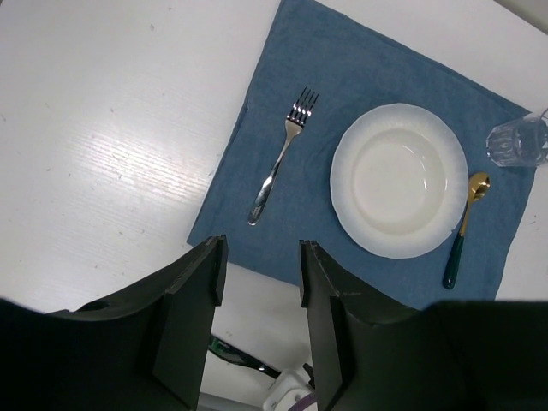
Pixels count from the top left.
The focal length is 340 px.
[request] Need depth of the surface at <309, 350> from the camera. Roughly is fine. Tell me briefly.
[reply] About 47 centimeters from the camera.
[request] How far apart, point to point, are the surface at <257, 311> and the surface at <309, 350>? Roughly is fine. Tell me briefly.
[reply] About 10 centimeters apart.
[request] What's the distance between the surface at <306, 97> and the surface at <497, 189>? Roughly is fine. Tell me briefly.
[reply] Just about 34 centimeters.
